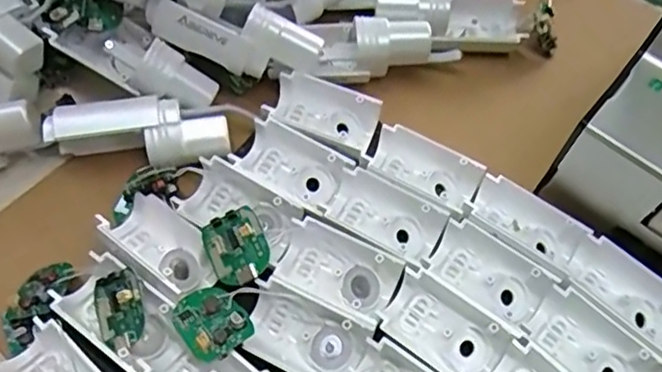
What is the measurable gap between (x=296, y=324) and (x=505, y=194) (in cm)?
12.6

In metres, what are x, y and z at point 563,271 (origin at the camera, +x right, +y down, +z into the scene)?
(0.109, 0.040, 0.291)

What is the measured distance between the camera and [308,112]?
34.9 cm

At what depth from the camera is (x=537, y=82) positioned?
0.391m

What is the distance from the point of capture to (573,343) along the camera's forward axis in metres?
0.293

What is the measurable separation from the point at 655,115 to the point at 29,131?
30.9 cm

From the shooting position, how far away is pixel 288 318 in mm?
294

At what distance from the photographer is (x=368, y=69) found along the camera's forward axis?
14.09 inches

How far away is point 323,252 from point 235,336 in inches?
2.55

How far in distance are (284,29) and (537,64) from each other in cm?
16.5

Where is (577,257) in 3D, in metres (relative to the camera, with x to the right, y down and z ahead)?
(0.122, 0.036, 0.309)

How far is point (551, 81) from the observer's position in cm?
38.9

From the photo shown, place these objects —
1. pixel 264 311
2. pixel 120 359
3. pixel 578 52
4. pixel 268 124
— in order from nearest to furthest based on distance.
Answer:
pixel 120 359, pixel 264 311, pixel 268 124, pixel 578 52

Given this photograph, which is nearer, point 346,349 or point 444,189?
point 346,349

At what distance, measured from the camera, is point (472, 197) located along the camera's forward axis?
32.7 cm

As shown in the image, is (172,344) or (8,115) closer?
(172,344)

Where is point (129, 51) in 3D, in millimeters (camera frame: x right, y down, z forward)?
(-115, -77, 352)

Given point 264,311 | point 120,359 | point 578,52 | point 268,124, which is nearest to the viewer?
point 120,359

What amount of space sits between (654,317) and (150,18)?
0.294 metres

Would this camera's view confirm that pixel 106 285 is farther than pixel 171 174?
No

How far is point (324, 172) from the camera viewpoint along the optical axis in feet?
1.065

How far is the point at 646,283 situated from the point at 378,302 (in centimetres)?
12.8

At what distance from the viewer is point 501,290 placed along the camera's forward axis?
0.297m
